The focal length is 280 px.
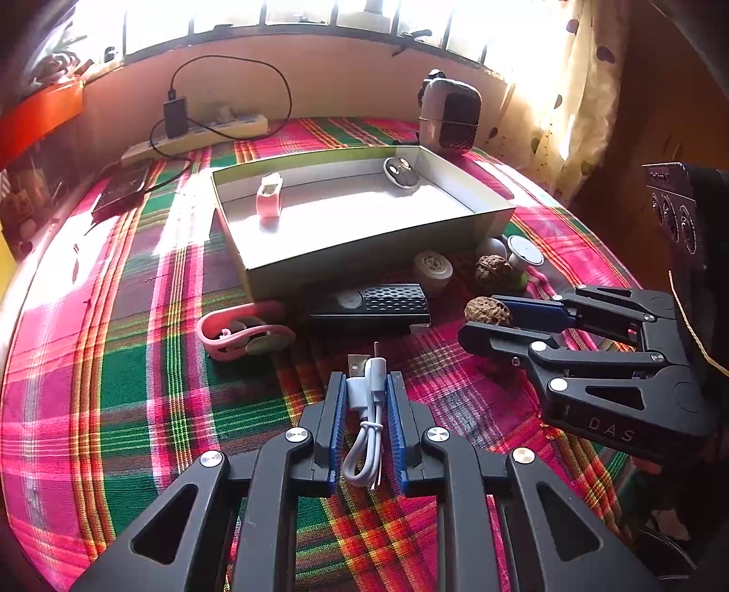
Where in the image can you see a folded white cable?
(364, 410)

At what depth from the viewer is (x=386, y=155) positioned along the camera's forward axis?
0.934ft

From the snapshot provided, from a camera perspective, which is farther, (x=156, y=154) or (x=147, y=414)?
(x=156, y=154)

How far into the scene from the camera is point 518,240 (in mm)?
195

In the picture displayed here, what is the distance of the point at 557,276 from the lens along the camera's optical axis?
230 millimetres

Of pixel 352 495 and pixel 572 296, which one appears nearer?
pixel 352 495

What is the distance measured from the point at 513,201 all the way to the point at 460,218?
21.2cm

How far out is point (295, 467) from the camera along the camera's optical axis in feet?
0.220

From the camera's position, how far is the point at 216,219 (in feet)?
0.684

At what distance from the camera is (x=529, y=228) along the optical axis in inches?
11.14

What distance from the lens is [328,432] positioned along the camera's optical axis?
7.9 cm

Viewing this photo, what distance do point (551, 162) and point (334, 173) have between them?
0.777 m

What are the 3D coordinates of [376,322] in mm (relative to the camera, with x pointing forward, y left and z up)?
(141, -6, -6)

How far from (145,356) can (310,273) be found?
11.1cm

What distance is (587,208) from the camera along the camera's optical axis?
0.672m

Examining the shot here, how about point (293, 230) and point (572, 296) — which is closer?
point (572, 296)

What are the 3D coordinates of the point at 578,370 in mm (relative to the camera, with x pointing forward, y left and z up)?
(92, -91, -26)

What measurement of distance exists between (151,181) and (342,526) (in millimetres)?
402

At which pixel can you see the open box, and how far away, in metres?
(378, 268), 0.179 metres
